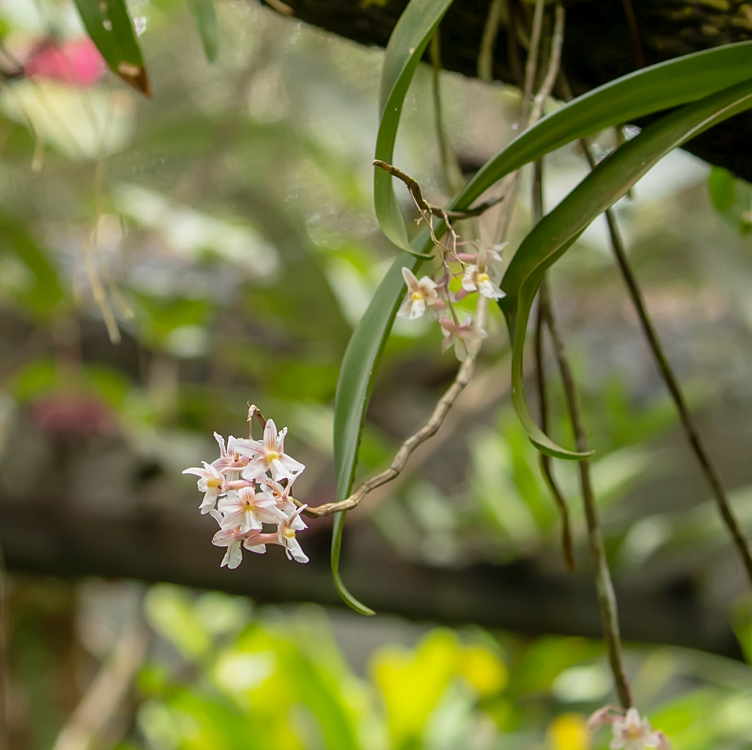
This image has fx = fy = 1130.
How wide is the dead twig near (431, 206), for grasping purposes?
=> about 3 millimeters
teleop here, will the orchid flower cluster near (252, 495) fit between the pads at 40 millimeters open?
=> yes
The white orchid flower near (268, 455) width?
=> about 17 millimeters
